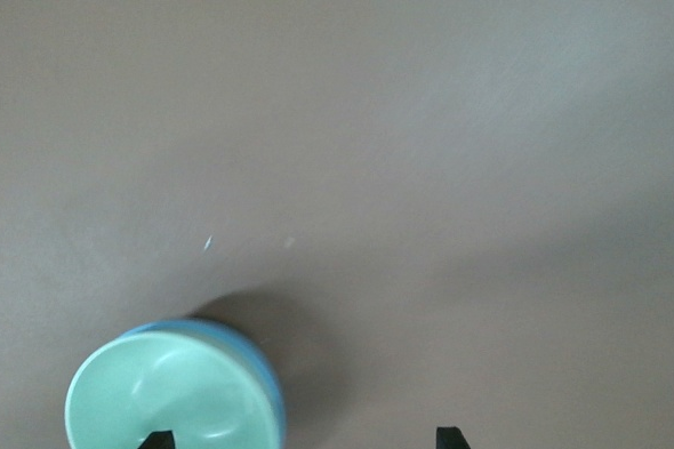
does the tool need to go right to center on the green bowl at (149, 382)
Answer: no
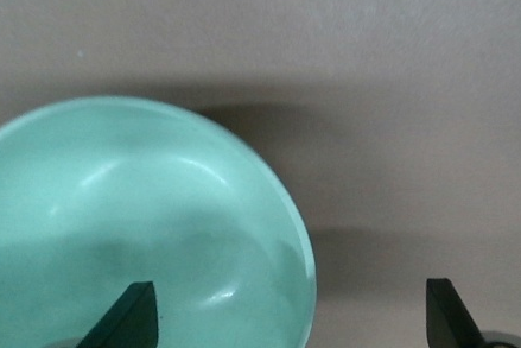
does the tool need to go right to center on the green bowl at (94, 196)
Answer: no
